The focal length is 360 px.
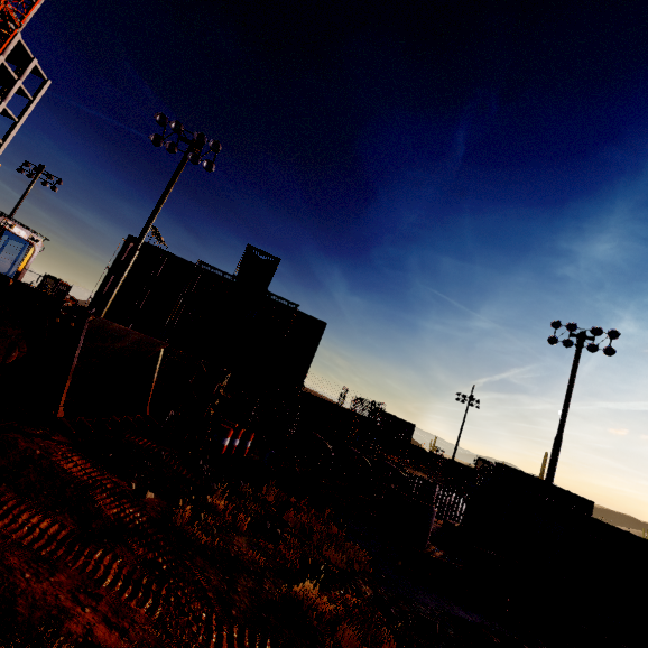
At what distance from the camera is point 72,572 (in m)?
4.33

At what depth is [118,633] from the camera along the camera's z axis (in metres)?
3.67

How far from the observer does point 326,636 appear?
5.27 meters

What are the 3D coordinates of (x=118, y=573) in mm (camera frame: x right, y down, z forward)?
(-2646, 3183, 4630)

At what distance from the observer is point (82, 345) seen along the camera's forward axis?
8.27m

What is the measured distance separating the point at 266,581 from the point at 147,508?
2392 millimetres

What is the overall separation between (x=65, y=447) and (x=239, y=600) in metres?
4.70

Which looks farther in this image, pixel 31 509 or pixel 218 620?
pixel 31 509

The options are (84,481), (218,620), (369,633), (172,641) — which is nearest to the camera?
(172,641)

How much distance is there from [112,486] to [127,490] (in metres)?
0.30

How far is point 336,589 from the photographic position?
22.2 ft

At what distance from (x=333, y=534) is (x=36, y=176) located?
106 ft

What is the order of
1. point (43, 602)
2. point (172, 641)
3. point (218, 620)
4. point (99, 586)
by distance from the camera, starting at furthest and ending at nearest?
point (218, 620) > point (99, 586) > point (172, 641) > point (43, 602)

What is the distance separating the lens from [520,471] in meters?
12.6

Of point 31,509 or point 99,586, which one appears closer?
point 99,586

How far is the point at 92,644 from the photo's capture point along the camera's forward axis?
3.38 meters

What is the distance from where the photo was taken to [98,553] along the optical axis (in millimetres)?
4826

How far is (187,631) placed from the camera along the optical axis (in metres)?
4.19

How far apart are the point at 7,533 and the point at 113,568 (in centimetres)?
137

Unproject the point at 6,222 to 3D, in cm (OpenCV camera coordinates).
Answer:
(-884, -283, 954)

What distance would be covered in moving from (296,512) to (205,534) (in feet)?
12.9

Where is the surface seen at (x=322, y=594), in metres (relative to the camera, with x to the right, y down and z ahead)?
(-0.05, 4.62, 6.34)

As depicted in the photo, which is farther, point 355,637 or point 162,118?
point 162,118
